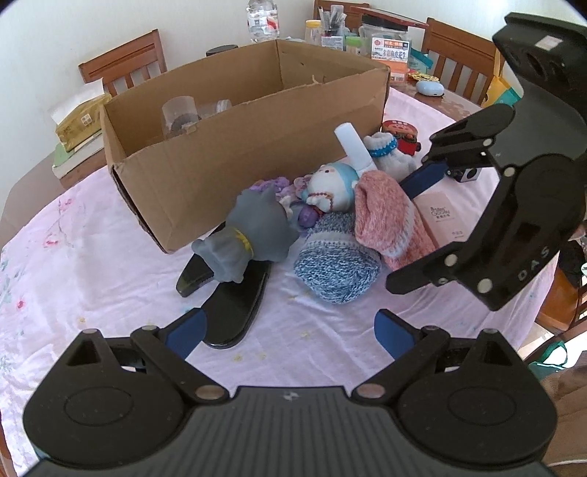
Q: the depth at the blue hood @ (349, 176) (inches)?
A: 8.7 inches
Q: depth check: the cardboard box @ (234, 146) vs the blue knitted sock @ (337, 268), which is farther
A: The cardboard box
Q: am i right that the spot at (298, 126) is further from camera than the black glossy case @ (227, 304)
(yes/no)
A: Yes
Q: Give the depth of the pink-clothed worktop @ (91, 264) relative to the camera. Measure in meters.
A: 0.234 meters
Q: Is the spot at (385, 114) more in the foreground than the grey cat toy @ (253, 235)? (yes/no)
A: No
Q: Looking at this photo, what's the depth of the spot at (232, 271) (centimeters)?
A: 17.2 centimeters
